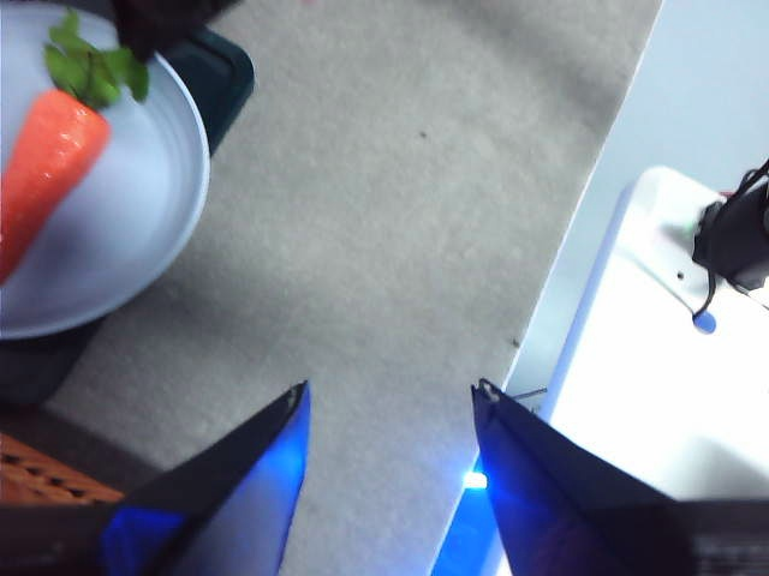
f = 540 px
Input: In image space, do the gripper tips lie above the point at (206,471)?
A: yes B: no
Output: A
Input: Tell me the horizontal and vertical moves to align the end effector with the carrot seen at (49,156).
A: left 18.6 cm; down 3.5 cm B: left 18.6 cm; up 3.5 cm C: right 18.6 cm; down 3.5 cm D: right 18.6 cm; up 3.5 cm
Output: B
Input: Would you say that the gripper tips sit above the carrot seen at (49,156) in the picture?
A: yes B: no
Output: B
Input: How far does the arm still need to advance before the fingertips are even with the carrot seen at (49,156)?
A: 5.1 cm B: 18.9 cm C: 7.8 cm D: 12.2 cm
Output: B
